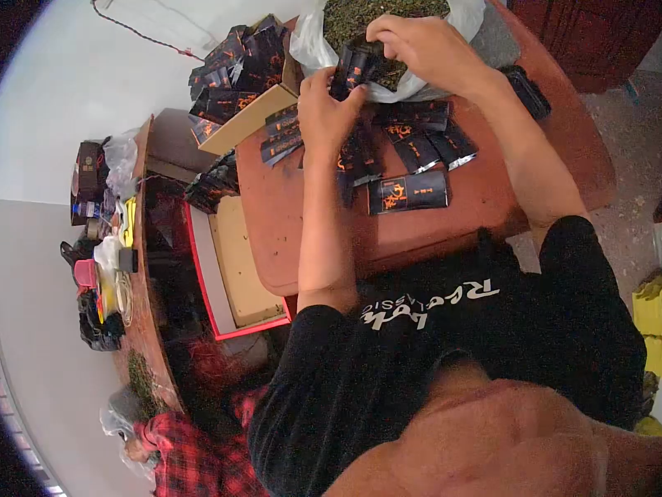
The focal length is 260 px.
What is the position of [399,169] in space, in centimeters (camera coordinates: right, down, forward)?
(10.9, -12.7, 38.6)

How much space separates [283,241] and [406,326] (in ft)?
0.995

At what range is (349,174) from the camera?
0.422 meters

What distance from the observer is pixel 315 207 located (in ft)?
1.099

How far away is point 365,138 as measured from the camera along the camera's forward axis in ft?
1.340

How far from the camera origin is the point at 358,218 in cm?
43.5

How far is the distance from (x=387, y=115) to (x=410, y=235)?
0.210 m

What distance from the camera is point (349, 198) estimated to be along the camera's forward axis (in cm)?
43.5

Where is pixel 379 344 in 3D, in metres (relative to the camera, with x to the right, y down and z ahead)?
(0.064, 0.131, 0.324)

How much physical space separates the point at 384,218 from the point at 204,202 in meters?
0.722

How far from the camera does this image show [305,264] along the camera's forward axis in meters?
0.359

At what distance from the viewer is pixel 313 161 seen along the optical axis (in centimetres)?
31.6

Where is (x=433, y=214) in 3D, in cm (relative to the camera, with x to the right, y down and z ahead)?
(16.2, -5.4, 37.8)

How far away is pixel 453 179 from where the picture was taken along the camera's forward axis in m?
0.356

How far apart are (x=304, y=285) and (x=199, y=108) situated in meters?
0.430

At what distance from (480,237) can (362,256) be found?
205mm

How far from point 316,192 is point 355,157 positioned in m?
0.136

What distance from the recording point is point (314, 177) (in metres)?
0.325
